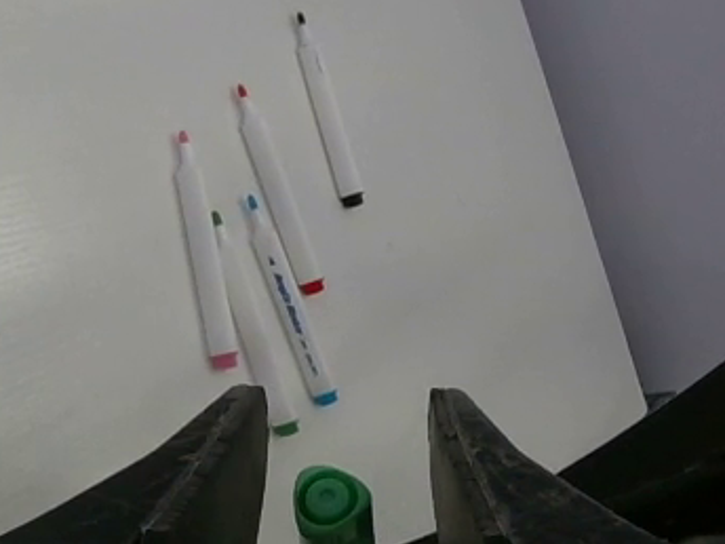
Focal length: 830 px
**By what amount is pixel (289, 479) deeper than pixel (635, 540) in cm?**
32.0

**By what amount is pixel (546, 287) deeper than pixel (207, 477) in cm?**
54.1

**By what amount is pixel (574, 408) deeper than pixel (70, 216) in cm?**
30.0

